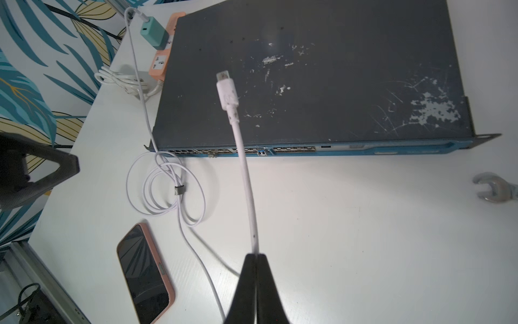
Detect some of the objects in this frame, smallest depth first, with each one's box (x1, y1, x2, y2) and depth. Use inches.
- black network switch: [153, 0, 499, 156]; 10.1 in
- smartphone: [117, 223, 175, 324]; 11.9 in
- teal charger adapter: [140, 17, 169, 50]; 15.1 in
- orange power strip: [149, 12, 186, 81]; 16.1 in

